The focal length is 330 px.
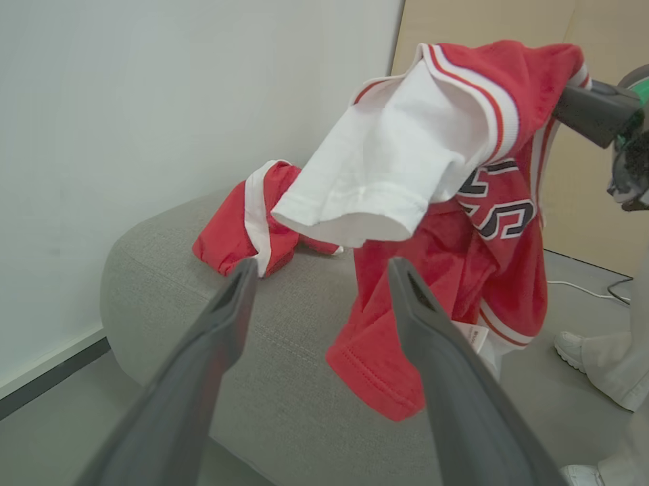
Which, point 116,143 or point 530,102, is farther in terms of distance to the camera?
point 116,143

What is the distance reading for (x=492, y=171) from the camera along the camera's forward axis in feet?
0.655

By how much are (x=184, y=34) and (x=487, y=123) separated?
0.631 m

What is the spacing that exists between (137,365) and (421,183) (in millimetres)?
451

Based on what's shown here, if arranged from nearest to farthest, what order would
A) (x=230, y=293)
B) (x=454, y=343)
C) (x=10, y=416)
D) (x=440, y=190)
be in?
(x=454, y=343) → (x=230, y=293) → (x=440, y=190) → (x=10, y=416)

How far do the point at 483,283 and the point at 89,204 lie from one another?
61.1cm

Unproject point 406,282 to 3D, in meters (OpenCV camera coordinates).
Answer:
(0.025, 0.012, 0.097)

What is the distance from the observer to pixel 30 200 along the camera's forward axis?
0.465 m

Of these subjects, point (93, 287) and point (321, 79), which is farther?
point (321, 79)

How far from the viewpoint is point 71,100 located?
472 mm

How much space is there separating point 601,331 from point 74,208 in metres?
1.287

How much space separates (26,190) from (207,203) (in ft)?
0.843

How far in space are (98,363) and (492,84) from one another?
2.505ft

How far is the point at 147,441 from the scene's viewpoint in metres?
0.056

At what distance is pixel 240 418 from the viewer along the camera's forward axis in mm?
362

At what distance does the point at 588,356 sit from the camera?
2.475 feet

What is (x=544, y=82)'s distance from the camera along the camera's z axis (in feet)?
0.591

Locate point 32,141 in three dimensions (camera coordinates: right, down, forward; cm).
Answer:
(-41.2, -14.4, 44.3)

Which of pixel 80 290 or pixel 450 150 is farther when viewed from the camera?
pixel 80 290

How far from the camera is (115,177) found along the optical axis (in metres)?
0.573

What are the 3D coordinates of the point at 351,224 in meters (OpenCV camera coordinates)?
(0.014, -0.010, 0.170)

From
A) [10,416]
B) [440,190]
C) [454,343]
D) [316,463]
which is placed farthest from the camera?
[10,416]

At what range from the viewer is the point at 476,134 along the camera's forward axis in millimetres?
172
